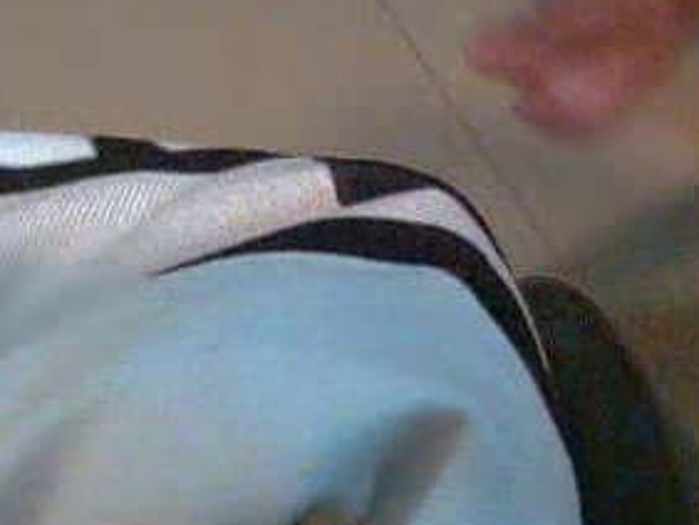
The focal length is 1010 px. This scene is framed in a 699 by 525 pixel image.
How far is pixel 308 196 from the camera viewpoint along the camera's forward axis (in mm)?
75

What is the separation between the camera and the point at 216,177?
0.08 metres

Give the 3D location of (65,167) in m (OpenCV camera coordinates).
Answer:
(-0.022, -0.007, 0.079)

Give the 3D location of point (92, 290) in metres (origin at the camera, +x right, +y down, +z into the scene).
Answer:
(-0.018, 0.002, 0.071)

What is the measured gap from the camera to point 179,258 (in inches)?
2.85

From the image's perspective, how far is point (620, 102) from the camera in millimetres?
999

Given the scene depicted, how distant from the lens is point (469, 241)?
0.07 metres

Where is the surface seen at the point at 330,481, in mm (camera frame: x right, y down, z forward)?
(-1, 12, 56)

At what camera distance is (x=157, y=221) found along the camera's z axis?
2.88 inches

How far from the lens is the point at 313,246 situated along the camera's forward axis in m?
0.07

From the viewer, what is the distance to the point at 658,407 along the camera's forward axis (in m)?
0.07

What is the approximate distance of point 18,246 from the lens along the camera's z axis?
0.238ft
